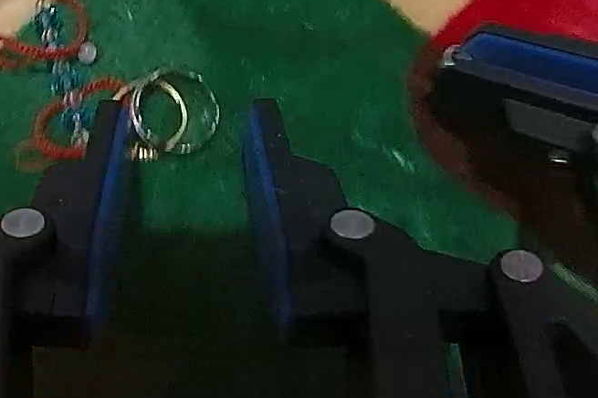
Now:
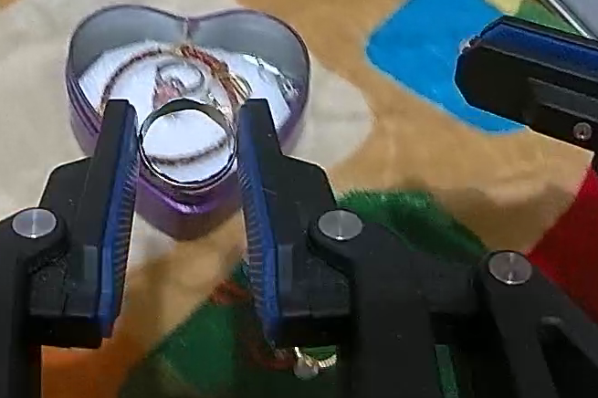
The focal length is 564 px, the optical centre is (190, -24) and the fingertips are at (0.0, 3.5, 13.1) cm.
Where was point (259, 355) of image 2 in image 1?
[43, 136]
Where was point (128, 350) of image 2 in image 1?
out of view
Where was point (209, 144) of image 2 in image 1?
out of view
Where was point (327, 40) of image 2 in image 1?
out of view
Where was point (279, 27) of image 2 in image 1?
out of view
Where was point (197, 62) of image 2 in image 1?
out of view
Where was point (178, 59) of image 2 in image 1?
out of view
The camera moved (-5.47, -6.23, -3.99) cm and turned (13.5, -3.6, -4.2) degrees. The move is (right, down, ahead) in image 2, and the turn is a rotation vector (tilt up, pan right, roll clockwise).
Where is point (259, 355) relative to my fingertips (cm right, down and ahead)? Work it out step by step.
Match in image 1: (43, 136)
Lens distortion: too large to triangulate
Depth ≈ 16.0 cm
Right of the camera ≈ 2.4 cm
Down from the camera ≈ 13.0 cm
Offset = (right, down, depth) - fingertips = (2.4, 13.0, 16.0) - (0.0, 3.5, 13.1) = (2.4, 9.5, 2.9) cm
Between the fingers? no
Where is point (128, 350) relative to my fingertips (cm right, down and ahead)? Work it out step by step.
Match in image 1: out of view, so can't triangulate
Depth ≈ 15.8 cm
Right of the camera ≈ -2.1 cm
Down from the camera ≈ 12.6 cm
Offset = (right, down, depth) - fingertips = (-2.1, 12.6, 15.8) - (0.0, 3.5, 13.1) = (-2.1, 9.1, 2.7) cm
Between the fingers? no
